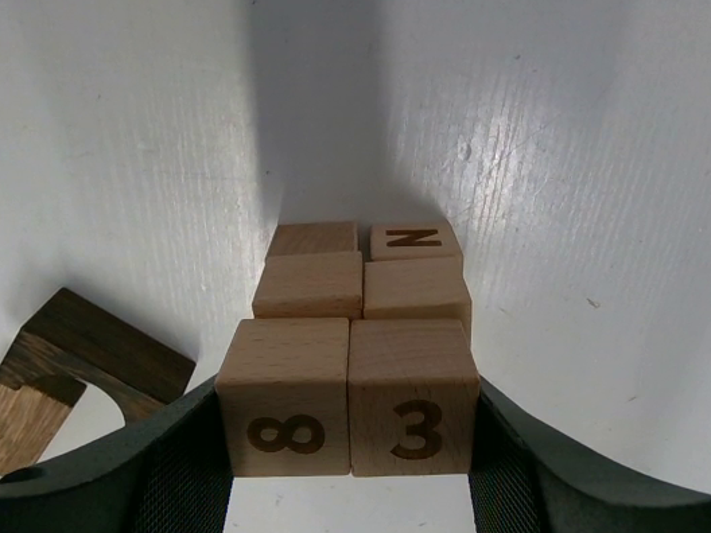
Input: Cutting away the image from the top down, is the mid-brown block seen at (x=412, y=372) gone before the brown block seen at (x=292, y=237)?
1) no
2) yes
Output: 1
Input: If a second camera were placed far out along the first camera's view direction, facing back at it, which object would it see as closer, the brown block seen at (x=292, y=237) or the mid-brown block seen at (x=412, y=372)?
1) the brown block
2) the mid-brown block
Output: 1
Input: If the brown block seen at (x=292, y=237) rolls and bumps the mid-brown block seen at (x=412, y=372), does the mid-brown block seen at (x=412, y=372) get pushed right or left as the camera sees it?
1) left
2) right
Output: 2
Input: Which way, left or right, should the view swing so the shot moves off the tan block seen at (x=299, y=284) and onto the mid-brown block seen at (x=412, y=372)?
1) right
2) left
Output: 1
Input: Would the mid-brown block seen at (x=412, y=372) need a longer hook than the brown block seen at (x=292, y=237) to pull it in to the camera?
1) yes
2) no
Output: 2
